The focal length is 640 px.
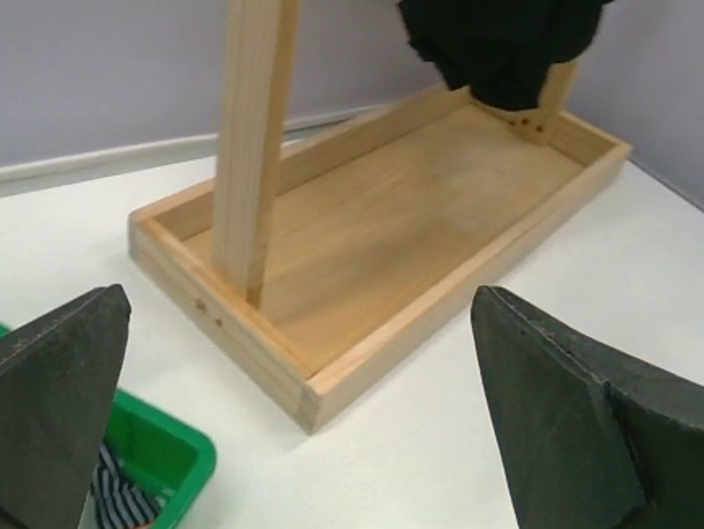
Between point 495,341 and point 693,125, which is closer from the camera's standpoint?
point 495,341

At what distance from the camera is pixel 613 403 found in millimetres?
82

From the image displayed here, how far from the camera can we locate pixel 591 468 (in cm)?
8.8

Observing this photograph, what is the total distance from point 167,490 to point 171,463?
25 millimetres

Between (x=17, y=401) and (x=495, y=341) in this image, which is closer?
(x=17, y=401)

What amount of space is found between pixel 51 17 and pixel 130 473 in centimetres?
40.8

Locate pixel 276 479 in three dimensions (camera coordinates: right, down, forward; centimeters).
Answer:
(-5.2, 14.8, 44.4)

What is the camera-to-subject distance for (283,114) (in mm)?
387

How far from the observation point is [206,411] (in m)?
0.471

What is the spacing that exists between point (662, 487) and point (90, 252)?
559mm

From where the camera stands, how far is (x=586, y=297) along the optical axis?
650 millimetres

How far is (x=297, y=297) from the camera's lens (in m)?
0.565

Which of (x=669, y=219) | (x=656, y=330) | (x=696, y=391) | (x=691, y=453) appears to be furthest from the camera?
(x=669, y=219)

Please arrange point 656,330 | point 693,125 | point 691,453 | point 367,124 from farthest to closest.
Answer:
point 693,125
point 367,124
point 656,330
point 691,453

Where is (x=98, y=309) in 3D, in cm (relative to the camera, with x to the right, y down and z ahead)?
(-5.2, 0.9, 12.9)

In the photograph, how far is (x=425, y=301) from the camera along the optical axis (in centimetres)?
52.6

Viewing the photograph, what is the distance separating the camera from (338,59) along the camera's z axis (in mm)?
775

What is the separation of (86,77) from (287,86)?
1.094 ft

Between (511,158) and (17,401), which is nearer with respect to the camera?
(17,401)

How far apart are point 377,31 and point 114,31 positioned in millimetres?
328

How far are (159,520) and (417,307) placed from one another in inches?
10.02

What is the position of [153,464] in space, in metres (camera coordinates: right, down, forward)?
(-0.128, 0.128, 0.409)

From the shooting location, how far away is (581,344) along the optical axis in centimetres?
10.6
